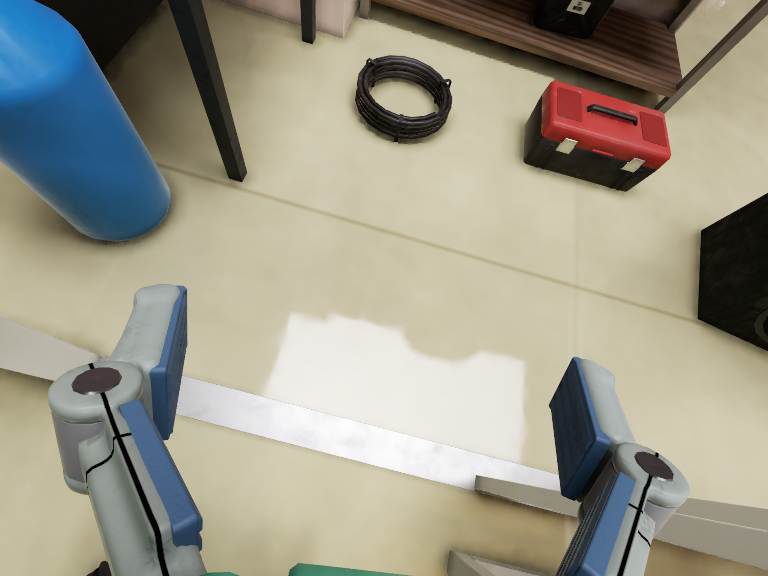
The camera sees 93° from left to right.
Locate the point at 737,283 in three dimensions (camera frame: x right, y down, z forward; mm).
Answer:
(998, -13, 1037)

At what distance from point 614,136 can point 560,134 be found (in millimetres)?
159

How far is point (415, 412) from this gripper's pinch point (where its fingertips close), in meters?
0.80

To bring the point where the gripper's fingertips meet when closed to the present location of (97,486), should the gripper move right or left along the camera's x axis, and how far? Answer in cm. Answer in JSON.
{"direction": "left", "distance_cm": 4.8}

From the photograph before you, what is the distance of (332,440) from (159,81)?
1187 millimetres

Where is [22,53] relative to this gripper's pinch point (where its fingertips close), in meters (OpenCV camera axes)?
(-0.534, -0.368, 0.418)

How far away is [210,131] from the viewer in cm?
109.9

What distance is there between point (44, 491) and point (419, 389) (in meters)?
0.78

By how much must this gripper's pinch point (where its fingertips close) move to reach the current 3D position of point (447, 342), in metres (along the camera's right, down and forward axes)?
(0.166, 0.121, 0.833)

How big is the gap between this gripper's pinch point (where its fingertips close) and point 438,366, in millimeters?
835

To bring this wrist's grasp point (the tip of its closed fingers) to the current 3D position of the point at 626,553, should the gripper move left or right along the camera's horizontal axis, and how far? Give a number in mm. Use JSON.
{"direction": "right", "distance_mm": 43}

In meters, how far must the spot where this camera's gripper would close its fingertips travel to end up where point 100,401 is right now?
0.08

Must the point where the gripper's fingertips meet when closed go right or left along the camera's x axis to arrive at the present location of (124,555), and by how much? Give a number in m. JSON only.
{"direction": "left", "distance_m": 0.037}

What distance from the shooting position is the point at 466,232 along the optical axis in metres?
1.10

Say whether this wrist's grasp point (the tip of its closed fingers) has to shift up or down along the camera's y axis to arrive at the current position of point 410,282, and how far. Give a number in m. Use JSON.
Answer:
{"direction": "up", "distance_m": 0.036}

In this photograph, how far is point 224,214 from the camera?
1.00 m

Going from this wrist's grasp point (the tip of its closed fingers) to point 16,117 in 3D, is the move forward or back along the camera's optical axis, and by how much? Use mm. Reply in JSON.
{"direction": "forward", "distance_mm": 448}

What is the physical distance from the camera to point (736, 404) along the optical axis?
1.02m

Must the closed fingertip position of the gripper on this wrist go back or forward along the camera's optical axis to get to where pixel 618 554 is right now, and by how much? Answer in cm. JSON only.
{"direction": "back", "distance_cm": 6.2}

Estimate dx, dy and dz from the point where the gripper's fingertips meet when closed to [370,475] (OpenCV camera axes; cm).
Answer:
(-2.9, 39.1, 68.3)
